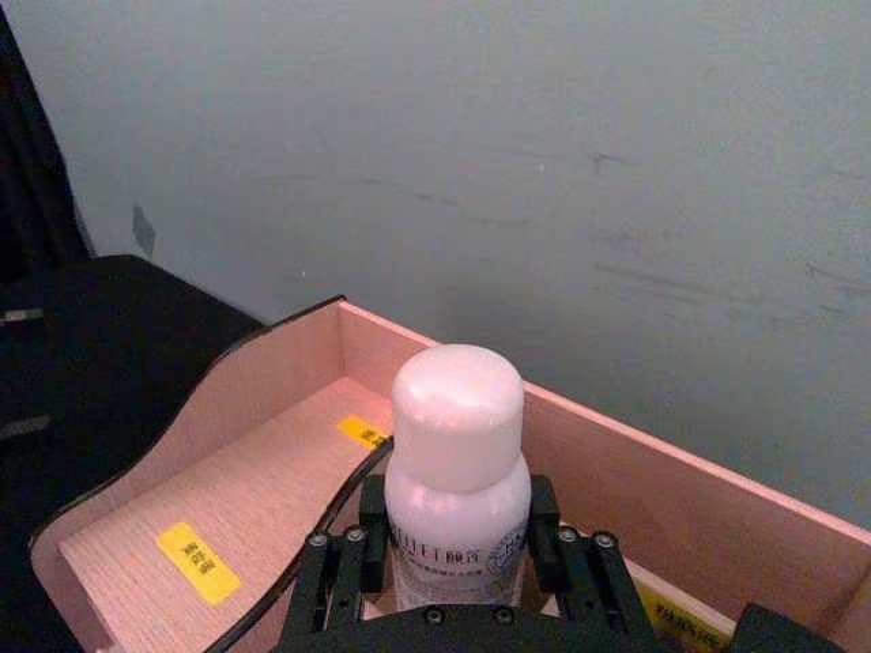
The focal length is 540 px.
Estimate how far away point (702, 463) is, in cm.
20.4
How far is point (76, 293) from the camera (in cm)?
65.0
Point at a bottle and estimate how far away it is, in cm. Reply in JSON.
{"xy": [457, 472], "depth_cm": 12.9}
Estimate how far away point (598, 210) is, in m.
0.29
